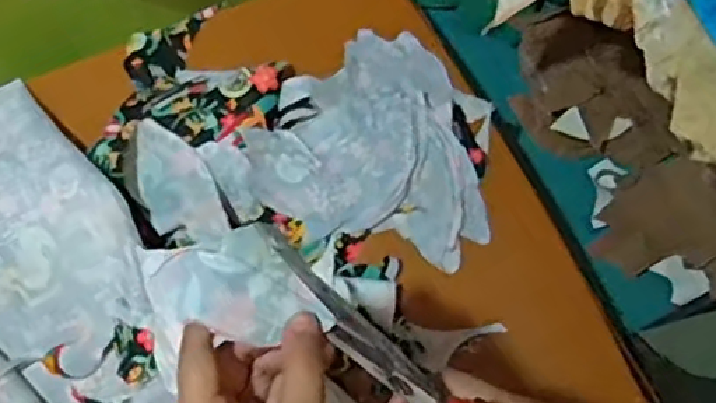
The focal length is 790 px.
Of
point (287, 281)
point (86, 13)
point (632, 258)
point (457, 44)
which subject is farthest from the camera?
point (86, 13)

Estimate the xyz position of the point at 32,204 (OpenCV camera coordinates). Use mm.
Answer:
(-248, 3, 597)

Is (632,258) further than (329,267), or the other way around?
(632,258)

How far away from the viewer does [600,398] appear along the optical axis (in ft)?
1.830

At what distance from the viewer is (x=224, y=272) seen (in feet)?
1.130

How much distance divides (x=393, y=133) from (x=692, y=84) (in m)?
0.228

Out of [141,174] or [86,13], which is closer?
[141,174]

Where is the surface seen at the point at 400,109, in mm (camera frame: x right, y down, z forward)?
(34, -73, 626)

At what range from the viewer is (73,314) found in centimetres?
58.5

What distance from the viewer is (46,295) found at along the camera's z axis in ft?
1.944

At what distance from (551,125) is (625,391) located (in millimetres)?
263

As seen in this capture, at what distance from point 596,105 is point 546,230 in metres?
0.179

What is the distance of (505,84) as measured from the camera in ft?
2.490

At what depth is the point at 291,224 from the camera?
614mm

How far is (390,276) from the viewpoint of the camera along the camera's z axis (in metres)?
0.594

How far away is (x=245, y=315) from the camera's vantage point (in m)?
0.344

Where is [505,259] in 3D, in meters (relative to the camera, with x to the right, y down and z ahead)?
(0.113, 0.044, 0.606)

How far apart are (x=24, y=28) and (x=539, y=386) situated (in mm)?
666

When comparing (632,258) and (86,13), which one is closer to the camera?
(632,258)

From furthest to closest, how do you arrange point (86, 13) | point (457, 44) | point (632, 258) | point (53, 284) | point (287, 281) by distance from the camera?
point (86, 13) → point (457, 44) → point (632, 258) → point (53, 284) → point (287, 281)

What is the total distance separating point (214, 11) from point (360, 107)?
16.4 cm

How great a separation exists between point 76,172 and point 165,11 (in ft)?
1.268

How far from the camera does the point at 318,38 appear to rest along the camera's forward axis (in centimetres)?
68.3
